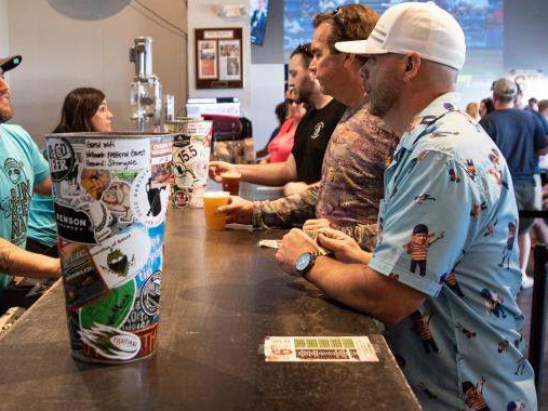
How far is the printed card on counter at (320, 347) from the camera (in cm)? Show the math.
Edge pixels: (263, 349), (374, 349)
Actual size ≈ 16.2 cm
Size in pixels = 374 − 263 = 111 px
Focal length ≈ 630 px
Depth = focal length × actual size ÷ size in pixels = 630 × 16.2 ÷ 111 = 91.9 cm
